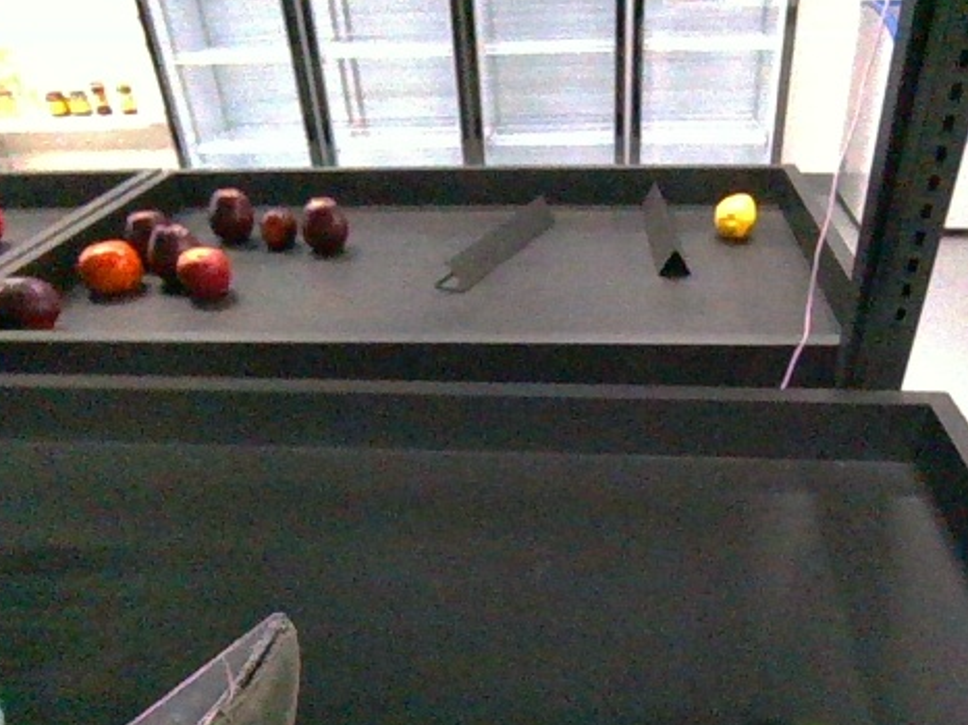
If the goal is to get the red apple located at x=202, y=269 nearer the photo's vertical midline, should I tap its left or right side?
left
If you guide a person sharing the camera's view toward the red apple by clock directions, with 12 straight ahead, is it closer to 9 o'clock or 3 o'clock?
9 o'clock
